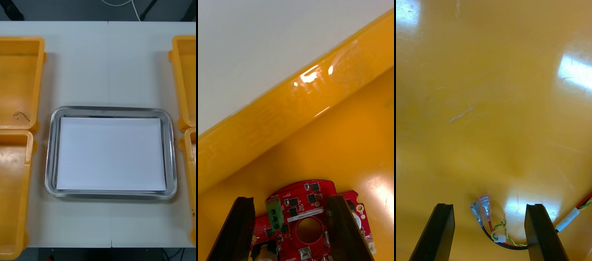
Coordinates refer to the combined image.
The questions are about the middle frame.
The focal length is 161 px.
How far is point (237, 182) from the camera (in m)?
0.117
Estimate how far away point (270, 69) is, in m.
0.114
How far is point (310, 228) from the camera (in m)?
0.122
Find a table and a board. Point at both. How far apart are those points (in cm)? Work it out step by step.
Table: at (259, 40), depth: about 11.1 cm
Board: at (308, 212), depth: about 12.0 cm
Gap across the image: about 13.0 cm
Depth gap = 12.0 - 11.1 = 0.9 cm
Distance = sqrt(gap across the image^2 + depth gap^2) = sqrt(13.0^2 + 0.9^2) = 13.0 cm
